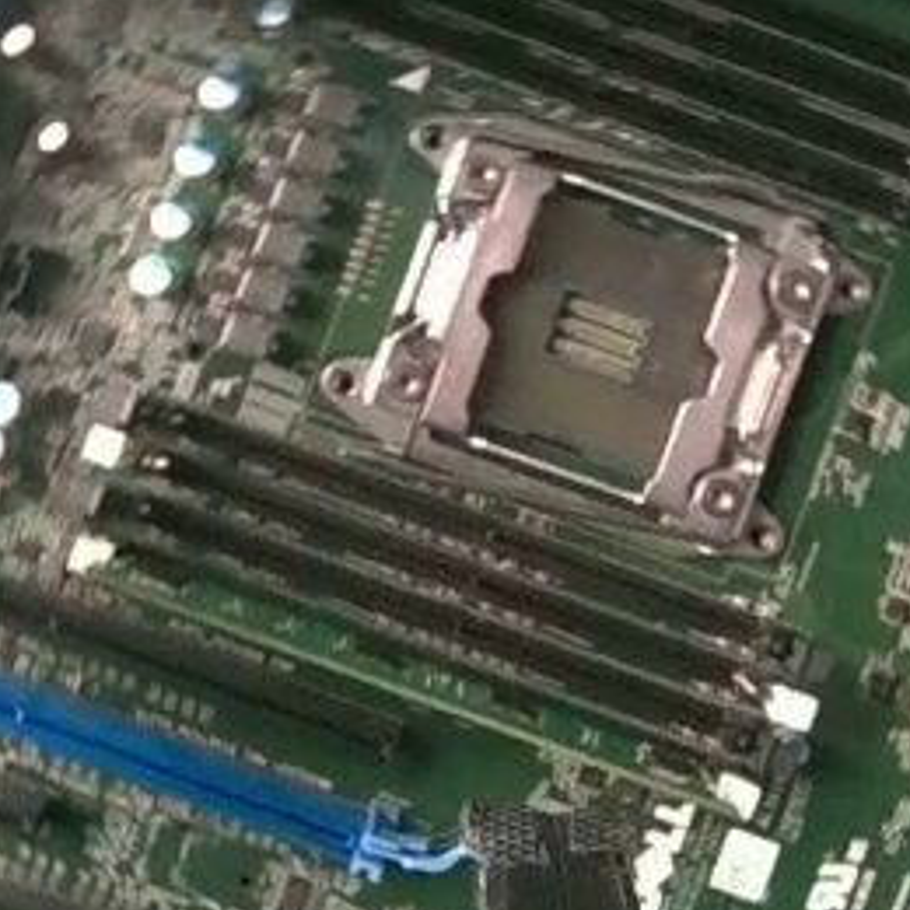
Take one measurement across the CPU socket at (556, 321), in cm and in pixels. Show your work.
Real span ≈ 8.4 cm
Endpoints: (411, 271), (788, 402)
Span in pixels = √((788 − 411)² + (402 − 271)²) = 399 px
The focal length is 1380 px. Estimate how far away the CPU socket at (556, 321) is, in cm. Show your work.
Depth = focal length × real span ÷ span in pixels = 1380 × 8.4 ÷ 399 = 29.1 cm
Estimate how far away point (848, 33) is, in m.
0.293
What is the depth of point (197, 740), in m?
0.294
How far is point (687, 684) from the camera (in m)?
0.291
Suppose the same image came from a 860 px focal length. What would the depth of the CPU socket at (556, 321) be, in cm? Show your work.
Depth = focal length × real span ÷ span in pixels = 860 × 8.4 ÷ 399 = 18.1 cm
